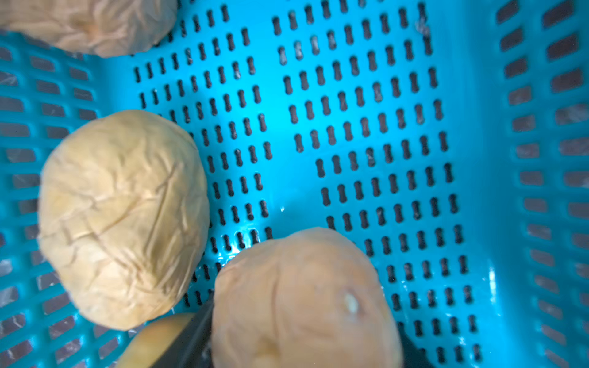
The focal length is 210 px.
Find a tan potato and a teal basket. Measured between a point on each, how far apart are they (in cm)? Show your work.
Tan potato: pixel (301, 312), depth: about 5.7 cm
Teal basket: pixel (391, 121), depth: about 10.8 cm
Offset in the image plane: about 8.0 cm
Depth offset = 10.8 - 5.7 = 5.1 cm
Distance = sqrt(offset in the image plane^2 + depth offset^2) = sqrt(8.0^2 + 5.1^2) = 9.5 cm
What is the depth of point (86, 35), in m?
0.088
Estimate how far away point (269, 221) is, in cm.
12.1
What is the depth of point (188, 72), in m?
0.123
